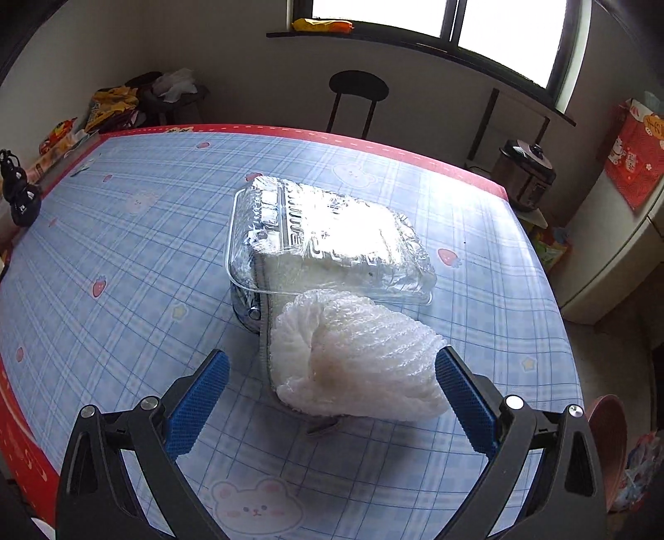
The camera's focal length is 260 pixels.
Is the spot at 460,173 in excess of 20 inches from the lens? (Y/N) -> N
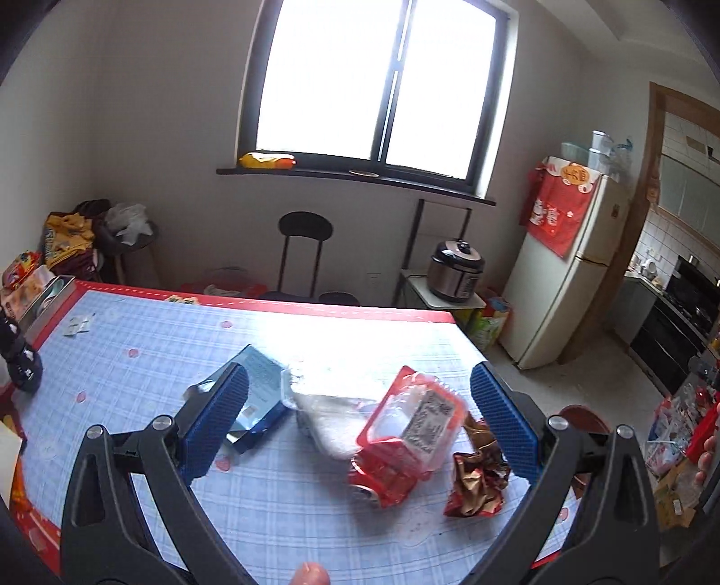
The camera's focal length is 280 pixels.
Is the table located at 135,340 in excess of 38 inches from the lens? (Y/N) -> N
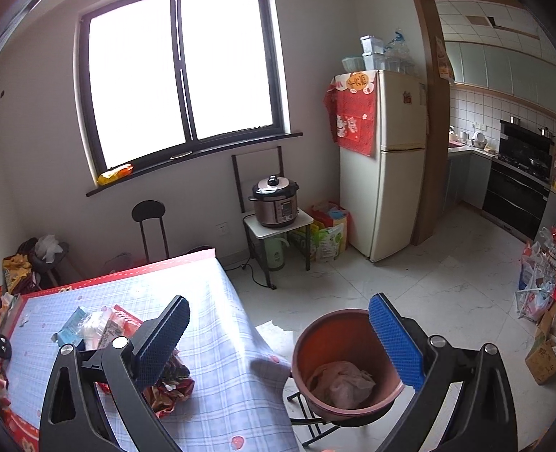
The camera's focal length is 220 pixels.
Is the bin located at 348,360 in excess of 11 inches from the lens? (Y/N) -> Y
